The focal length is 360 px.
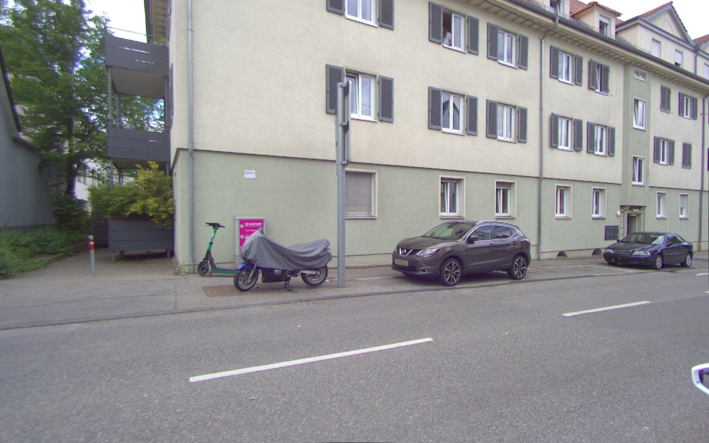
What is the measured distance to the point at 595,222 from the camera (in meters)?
18.0

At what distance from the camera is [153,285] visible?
25.4 ft

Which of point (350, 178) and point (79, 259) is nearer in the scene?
point (350, 178)

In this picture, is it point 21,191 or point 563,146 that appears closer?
point 21,191

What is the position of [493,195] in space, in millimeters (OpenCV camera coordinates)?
(5378, -1108, 14386)

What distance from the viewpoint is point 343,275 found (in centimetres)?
981

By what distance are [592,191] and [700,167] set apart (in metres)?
11.5

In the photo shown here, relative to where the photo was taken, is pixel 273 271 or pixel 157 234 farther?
pixel 157 234

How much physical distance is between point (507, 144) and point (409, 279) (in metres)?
8.20

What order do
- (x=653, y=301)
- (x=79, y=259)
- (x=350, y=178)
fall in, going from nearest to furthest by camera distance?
(x=653, y=301) < (x=350, y=178) < (x=79, y=259)

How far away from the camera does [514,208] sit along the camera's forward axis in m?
15.0

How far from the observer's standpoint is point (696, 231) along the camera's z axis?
23706 millimetres

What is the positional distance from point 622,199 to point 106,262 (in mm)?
23015

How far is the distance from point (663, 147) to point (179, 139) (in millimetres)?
25488

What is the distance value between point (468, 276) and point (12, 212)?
50.7 feet

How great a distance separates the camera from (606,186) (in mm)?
18287

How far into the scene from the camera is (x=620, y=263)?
14848mm

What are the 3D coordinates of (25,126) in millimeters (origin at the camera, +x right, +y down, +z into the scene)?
(-13646, -3877, 14950)

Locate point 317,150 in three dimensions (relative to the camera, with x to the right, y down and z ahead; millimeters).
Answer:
(-1161, -2069, 10654)

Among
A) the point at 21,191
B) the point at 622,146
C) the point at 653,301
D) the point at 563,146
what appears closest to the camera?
the point at 653,301

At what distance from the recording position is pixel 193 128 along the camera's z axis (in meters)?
9.05

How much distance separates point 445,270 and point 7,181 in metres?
14.7

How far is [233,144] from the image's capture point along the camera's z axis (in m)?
9.53
